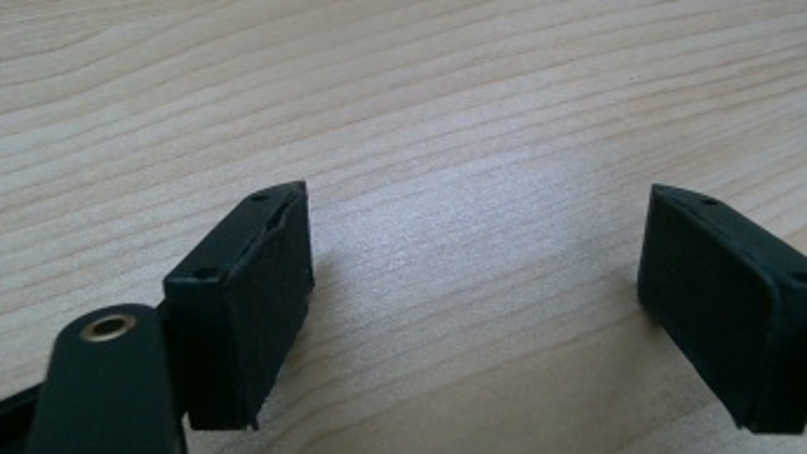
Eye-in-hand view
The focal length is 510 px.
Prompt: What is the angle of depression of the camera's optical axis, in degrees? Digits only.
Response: 65

